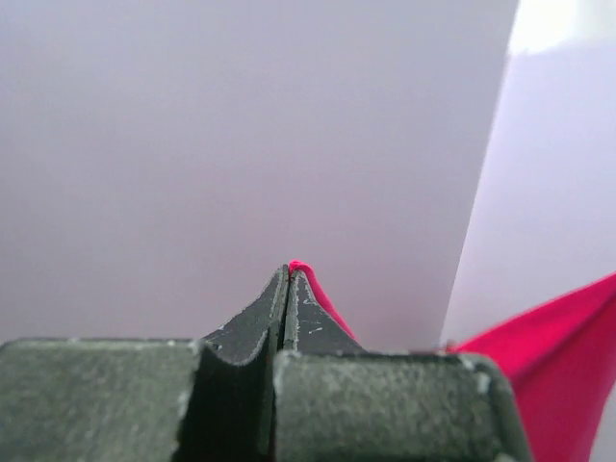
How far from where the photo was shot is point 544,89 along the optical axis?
2.830 feet

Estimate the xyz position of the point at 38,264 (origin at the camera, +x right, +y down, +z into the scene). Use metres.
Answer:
(-0.468, 0.054, 0.650)

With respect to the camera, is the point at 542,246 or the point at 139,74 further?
the point at 542,246

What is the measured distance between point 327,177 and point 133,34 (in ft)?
1.466

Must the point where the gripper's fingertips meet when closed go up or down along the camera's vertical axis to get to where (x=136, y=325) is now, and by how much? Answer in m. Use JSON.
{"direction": "down", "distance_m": 0.169}

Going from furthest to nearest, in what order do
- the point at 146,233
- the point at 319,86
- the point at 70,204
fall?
the point at 319,86 > the point at 146,233 > the point at 70,204

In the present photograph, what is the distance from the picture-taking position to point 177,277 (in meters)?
0.763

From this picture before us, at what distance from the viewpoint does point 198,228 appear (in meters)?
0.749

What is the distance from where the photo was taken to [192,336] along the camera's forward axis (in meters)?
0.819

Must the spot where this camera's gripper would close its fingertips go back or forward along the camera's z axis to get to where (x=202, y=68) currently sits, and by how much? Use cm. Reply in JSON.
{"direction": "forward", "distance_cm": 51.2}

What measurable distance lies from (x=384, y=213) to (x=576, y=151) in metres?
0.430

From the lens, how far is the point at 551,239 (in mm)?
862

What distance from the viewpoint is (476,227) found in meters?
1.044

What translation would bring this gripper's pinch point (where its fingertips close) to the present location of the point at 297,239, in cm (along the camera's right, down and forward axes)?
(-1.4, -0.5, 70.3)

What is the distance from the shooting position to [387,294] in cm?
102.7

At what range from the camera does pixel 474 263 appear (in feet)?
3.472

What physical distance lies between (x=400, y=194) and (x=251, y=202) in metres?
0.381

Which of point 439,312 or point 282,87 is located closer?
point 282,87

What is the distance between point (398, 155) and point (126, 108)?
58.6 centimetres

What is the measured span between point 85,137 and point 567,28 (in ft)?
3.286

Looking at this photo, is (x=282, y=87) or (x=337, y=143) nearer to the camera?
(x=282, y=87)

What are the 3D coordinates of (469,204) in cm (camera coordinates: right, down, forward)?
(45.2, -8.0, 104.5)

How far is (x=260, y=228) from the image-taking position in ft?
2.639

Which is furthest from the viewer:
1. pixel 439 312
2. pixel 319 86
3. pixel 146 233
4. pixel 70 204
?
pixel 439 312

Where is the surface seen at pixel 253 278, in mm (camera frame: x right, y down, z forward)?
(-117, 100, 836)

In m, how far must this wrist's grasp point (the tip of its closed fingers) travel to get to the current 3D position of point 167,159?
0.610

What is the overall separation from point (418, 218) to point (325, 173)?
0.307 m
